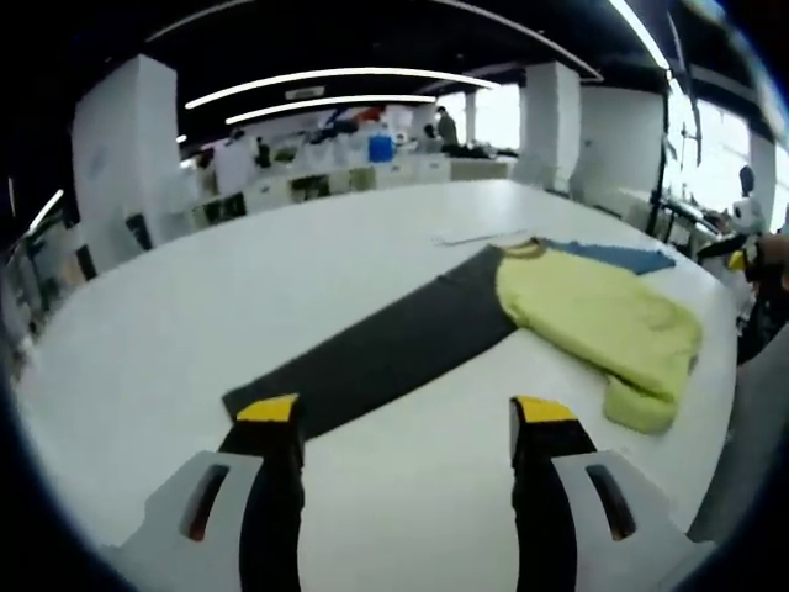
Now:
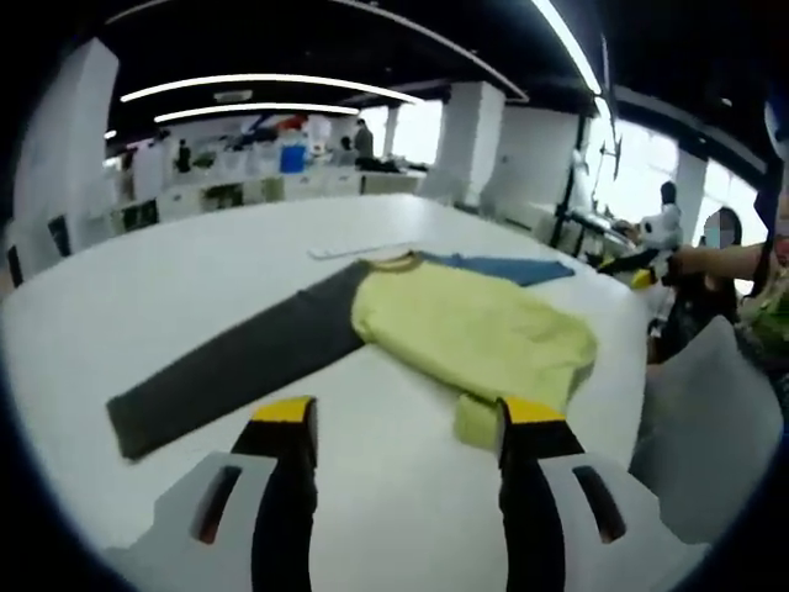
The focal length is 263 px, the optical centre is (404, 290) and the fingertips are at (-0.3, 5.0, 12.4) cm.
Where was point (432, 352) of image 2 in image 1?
[581, 337]
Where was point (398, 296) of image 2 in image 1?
[538, 282]
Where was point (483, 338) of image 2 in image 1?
[617, 325]
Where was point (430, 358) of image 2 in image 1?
[581, 343]
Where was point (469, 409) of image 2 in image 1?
[619, 392]
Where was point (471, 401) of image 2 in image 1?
[621, 384]
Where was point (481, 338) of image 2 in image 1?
[615, 325]
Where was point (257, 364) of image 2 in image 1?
[413, 349]
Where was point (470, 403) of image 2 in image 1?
[621, 386]
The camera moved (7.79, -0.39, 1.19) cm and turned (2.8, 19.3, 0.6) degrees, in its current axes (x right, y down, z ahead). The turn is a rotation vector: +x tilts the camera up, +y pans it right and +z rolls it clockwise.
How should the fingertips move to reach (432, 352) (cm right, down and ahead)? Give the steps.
Same point in image 1: (581, 337)
Lens distortion: too large to triangulate
Depth ≈ 27.5 cm
Right of the camera = (x - centre x) × depth / focal length = (432 - 404) × 27.5 / 263 = 2.9 cm
Down from the camera = (y - centre y) × depth / focal length = (352 - 290) × 27.5 / 263 = 6.5 cm
Offset = (right, down, depth) - fingertips = (2.9, 6.5, 27.5) - (-0.3, 5.0, 12.4) = (3.2, 1.5, 15.1) cm
Would closing now pinch that exact spot? no
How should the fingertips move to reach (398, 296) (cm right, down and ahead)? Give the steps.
Same point in image 1: (538, 282)
Lens distortion: too large to triangulate
Depth ≈ 38.1 cm
Right of the camera = (x - centre x) × depth / focal length = (398 - 404) × 38.1 / 263 = -0.9 cm
Down from the camera = (y - centre y) × depth / focal length = (296 - 290) × 38.1 / 263 = 0.9 cm
Offset = (right, down, depth) - fingertips = (-0.9, 0.9, 38.1) - (-0.3, 5.0, 12.4) = (-0.6, -4.1, 25.7) cm
Would closing now pinch that exact spot? no
